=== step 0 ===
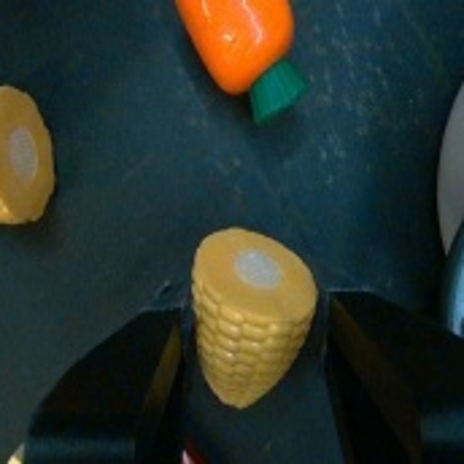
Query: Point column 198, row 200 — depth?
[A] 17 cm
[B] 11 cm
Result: A
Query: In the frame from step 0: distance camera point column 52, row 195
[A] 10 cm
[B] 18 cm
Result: B
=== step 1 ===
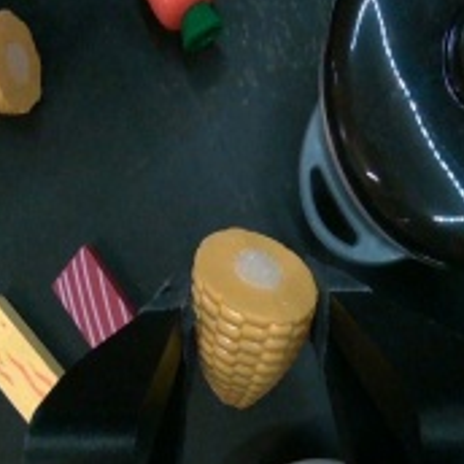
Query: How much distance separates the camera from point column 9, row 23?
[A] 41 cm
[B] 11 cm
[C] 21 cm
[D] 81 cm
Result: C
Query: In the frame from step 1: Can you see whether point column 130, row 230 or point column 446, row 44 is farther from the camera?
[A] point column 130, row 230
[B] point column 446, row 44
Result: A
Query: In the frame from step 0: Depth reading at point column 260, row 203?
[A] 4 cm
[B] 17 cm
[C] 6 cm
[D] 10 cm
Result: B
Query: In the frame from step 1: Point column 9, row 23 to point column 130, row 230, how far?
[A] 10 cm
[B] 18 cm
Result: A
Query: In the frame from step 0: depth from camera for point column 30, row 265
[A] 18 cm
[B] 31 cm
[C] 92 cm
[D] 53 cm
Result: A
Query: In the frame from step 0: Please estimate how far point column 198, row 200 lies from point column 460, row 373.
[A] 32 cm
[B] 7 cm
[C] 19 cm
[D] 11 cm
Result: D
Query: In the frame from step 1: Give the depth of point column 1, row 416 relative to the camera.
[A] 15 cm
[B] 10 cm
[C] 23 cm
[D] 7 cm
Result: C
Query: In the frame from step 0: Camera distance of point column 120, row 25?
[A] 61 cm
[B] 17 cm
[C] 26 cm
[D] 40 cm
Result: B
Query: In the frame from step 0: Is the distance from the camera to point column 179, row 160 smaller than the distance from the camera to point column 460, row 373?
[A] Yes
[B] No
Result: B
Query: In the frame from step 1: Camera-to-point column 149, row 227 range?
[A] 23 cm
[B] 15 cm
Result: A
